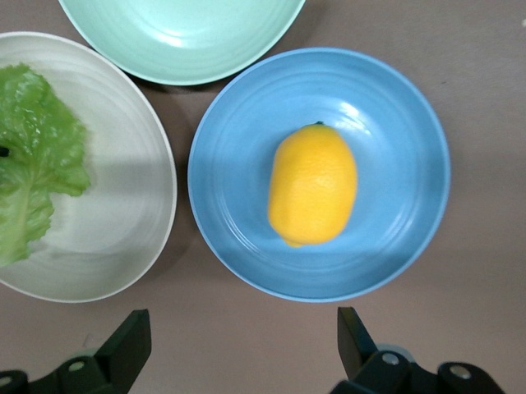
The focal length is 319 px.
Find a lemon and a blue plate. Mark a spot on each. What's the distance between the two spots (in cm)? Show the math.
Lemon: pixel (312, 185), depth ~ 20.5 cm
Blue plate: pixel (394, 123), depth ~ 23.7 cm
Gap in the image plane ~ 8.2 cm
Depth gap = 23.7 - 20.5 = 3.2 cm
Total distance = sqrt(gap in the image plane**2 + depth gap**2) = sqrt(8.2**2 + 3.2**2) = 8.8 cm
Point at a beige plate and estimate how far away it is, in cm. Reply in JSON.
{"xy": [123, 205], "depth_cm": 28.4}
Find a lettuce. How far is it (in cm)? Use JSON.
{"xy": [37, 156], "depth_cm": 24.7}
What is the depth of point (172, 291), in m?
0.31
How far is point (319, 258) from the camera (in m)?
0.27
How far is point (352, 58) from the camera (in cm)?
21.5
